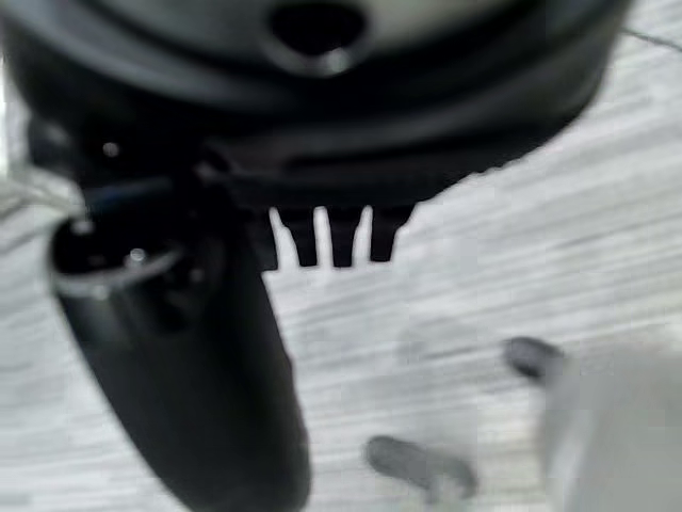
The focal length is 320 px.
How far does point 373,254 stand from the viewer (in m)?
0.168

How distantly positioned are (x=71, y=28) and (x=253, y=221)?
60mm

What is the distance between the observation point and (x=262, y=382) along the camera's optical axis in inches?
2.99

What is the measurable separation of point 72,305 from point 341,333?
0.657m

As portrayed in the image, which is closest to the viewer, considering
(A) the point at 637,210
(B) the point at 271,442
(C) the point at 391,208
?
(B) the point at 271,442

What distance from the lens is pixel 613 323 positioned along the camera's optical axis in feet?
1.740

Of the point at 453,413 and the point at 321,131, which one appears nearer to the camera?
the point at 321,131

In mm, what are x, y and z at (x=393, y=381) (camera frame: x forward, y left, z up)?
(630, -105, -224)

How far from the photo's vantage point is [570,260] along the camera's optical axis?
1.877 ft

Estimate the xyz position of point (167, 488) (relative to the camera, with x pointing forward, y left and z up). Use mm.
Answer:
(79, 42, -54)

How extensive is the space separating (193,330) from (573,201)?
28.24 inches

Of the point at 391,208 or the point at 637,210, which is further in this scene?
the point at 637,210

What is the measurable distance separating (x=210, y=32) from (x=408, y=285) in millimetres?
644

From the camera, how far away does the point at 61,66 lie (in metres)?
0.041

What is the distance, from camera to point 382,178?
64 mm

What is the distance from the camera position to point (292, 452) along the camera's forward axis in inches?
3.48

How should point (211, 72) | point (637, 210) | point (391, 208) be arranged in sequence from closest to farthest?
point (211, 72) < point (391, 208) < point (637, 210)

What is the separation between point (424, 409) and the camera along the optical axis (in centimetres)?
59.8

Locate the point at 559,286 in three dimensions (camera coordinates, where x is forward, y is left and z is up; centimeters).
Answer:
(57.1, -38.9, -3.5)

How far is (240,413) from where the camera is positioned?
7.2 cm

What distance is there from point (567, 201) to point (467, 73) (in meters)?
0.692

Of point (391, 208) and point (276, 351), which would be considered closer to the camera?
point (276, 351)

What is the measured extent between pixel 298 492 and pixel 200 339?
0.063 meters
